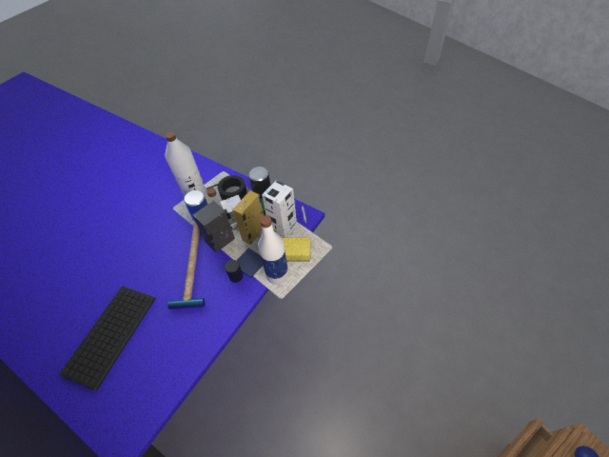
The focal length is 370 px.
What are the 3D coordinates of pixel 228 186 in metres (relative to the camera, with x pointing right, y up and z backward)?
(-0.303, 0.169, -1.468)

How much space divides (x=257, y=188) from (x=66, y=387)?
85.4cm

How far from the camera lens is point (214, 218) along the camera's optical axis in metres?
1.180

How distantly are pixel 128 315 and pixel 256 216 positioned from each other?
20.04 inches

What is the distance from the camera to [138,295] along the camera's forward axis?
46.89 inches

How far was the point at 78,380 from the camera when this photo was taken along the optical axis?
1044mm

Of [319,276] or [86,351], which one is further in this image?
[319,276]

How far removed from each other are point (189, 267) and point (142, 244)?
0.238 m

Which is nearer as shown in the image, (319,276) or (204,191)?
(204,191)

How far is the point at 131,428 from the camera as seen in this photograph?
0.977 metres

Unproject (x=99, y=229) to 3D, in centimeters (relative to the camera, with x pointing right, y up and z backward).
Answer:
(-77.2, -0.5, -138.1)

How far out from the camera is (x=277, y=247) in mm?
1055

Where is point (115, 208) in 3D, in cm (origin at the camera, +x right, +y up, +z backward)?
(-74.3, 8.0, -144.2)

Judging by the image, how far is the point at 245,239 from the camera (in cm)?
129.6

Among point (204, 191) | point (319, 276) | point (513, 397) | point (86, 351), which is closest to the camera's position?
point (86, 351)

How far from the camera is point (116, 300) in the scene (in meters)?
1.185

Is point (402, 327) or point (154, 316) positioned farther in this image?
point (402, 327)

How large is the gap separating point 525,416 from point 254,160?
205.9 cm

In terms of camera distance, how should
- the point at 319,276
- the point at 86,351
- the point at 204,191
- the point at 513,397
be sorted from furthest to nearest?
the point at 319,276, the point at 513,397, the point at 204,191, the point at 86,351

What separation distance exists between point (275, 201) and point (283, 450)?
42.01 inches

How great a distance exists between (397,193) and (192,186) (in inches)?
54.56

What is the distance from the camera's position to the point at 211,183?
1.495 meters

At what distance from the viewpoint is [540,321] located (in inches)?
70.28
